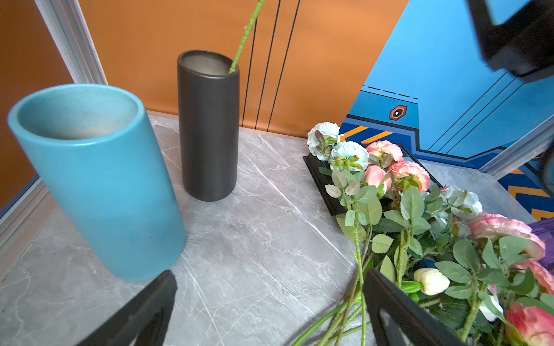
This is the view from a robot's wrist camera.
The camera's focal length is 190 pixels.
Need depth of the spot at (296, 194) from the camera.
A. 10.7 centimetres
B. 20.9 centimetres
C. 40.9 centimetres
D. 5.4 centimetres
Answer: C
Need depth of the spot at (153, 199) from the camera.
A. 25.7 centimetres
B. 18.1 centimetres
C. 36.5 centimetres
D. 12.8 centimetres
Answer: B
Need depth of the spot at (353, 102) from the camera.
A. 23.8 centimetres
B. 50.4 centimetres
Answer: B
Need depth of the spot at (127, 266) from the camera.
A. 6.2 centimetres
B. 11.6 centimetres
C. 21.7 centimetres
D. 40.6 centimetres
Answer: C
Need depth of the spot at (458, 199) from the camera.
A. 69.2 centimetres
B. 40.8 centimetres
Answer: B
